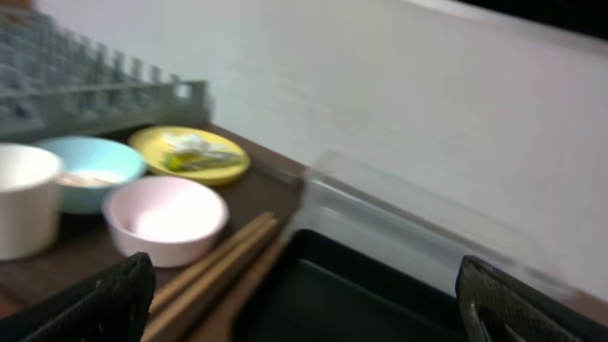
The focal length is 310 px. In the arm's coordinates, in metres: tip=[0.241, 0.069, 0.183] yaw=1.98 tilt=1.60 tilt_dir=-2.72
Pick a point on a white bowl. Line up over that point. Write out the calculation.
White bowl: at (167, 220)
Going straight down, the gripper lands: below the image
Offset right in the image ≈ -0.125 m
Offset up in the image ≈ 0.242 m
Image right, in the arm's axes = (cos(yaw), sin(yaw)) = (cos(1.98), sin(1.98)) = (-0.398, 0.917)
Image up, in the arm's axes = (-sin(yaw), cos(yaw)) = (-0.917, -0.398)
Move = offset right * image right + offset up * image up = -0.125 * (-0.398, 0.917) + 0.242 * (-0.917, -0.398) = (-0.172, -0.211) m
Goal = tip + move = (0.241, 0.069) + (-0.172, -0.211) = (0.069, -0.142) m
Distance to move = sqrt((-0.172)^2 + (-0.211)^2) = 0.272 m
Lined up before the move (within 0.02 m)? 0.272 >= 0.02, so no
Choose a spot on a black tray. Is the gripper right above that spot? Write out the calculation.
Black tray: at (361, 304)
Going straight down, the gripper lands: below the image
Offset right in the image ≈ 0.119 m
Offset up in the image ≈ 0.194 m
Image right, in the arm's axes = (cos(yaw), sin(yaw)) = (cos(1.98), sin(1.98)) = (-0.398, 0.917)
Image up, in the arm's axes = (-sin(yaw), cos(yaw)) = (-0.917, -0.398)
Move = offset right * image right + offset up * image up = 0.119 * (-0.398, 0.917) + 0.194 * (-0.917, -0.398) = (-0.225, 0.032) m
Goal = tip + move = (0.241, 0.069) + (-0.225, 0.032) = (0.016, 0.101) m
Distance to move = sqrt((-0.225)^2 + 0.032^2) = 0.227 m
Lined up (within 0.02 m)? 0.227 >= 0.02, so no
